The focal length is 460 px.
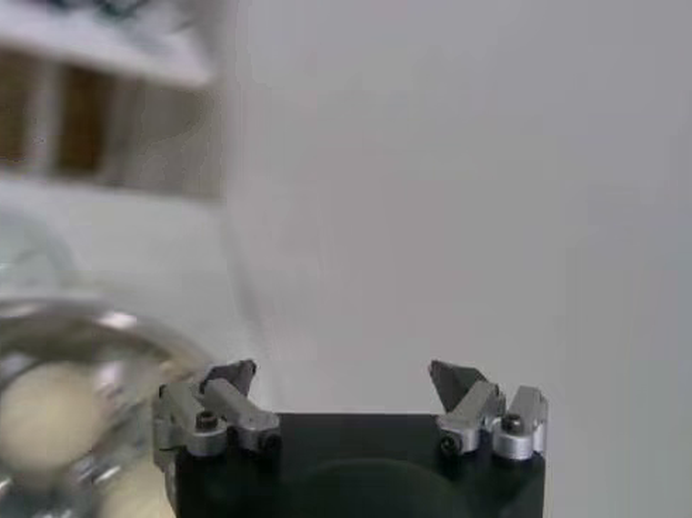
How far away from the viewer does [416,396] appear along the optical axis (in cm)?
44.9

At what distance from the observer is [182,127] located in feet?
3.49

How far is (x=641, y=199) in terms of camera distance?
1.013 ft

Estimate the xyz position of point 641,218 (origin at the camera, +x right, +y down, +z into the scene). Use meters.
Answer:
(0.192, -0.026, 0.308)

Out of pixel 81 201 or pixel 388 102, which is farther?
pixel 81 201

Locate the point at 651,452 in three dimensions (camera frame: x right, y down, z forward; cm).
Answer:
(19.2, 12.2, 29.7)

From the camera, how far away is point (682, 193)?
11.47 inches

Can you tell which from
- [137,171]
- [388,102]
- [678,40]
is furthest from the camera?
[137,171]

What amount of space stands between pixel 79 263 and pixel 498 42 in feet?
1.94

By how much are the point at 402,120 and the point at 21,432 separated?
0.43 meters

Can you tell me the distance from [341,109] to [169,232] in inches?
14.70

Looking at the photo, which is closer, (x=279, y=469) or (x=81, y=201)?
(x=279, y=469)

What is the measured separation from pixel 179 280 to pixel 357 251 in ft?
1.05

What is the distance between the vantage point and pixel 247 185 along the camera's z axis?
30.49 inches

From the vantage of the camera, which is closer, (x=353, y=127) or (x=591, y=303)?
(x=591, y=303)

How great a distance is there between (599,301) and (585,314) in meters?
0.01

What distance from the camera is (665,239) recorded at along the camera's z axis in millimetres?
297

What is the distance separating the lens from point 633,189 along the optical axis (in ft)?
1.03

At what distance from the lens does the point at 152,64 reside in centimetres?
69.1

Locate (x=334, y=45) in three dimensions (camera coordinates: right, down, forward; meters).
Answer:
(-0.015, -0.274, 0.593)

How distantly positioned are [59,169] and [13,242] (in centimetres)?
97.4

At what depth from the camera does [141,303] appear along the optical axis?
639mm

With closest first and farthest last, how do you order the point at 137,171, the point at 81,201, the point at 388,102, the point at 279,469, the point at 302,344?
the point at 279,469, the point at 388,102, the point at 302,344, the point at 81,201, the point at 137,171
